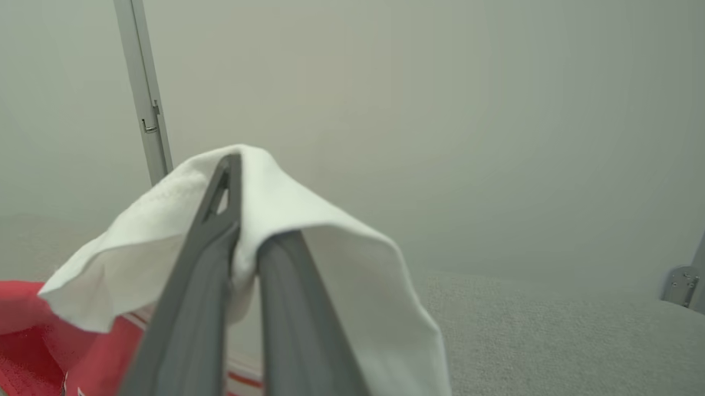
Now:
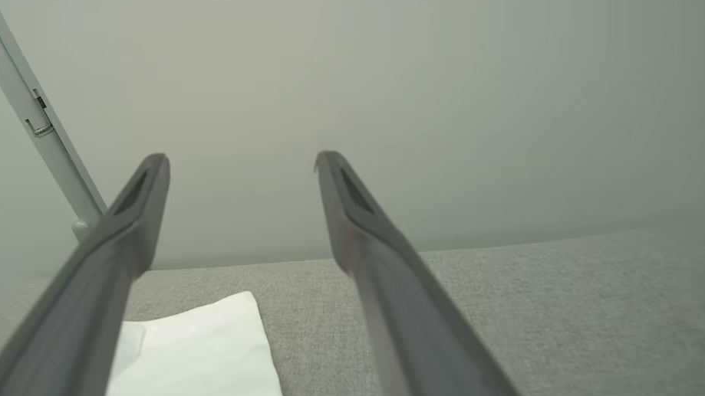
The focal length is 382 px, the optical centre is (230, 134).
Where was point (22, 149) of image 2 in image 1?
[131, 138]
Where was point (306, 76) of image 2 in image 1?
[346, 134]
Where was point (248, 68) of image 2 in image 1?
[309, 121]
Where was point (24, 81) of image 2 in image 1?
[150, 92]
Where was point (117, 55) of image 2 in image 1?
[221, 91]
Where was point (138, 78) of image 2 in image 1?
[231, 109]
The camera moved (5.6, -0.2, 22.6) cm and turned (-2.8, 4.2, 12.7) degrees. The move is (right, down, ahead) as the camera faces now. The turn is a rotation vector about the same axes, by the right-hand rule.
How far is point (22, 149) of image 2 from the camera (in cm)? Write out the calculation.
Match in image 1: (131, 138)
Lens distortion: small
Corrected for the turn = (131, 138) rotated by (2.8, -4.2, -12.7) degrees = (102, 145)
Shift in x = 102 - 22 = 80 px
Pixels from centre = 102 - 230 = -128 px
Depth = (focal length * move right - pixels from centre * move ahead) / shift = (382 * 5.6 - (-128) * 22.6) / 80 = (2139.2 - (-2892.8)) / 80 = 5032 / 80 = 62.9 cm
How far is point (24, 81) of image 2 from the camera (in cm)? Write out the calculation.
Match in image 1: (150, 92)
Lens distortion: small
Corrected for the turn = (150, 92) rotated by (2.8, -4.2, -12.7) degrees = (110, 94)
Shift in x = 110 - 24 = 86 px
Pixels from centre = 110 - 230 = -120 px
Depth = (focal length * move right - pixels from centre * move ahead) / shift = (382 * 5.6 - (-120) * 22.6) / 86 = (2139.2 - (-2712)) / 86 = 4851.2 / 86 = 56.4 cm
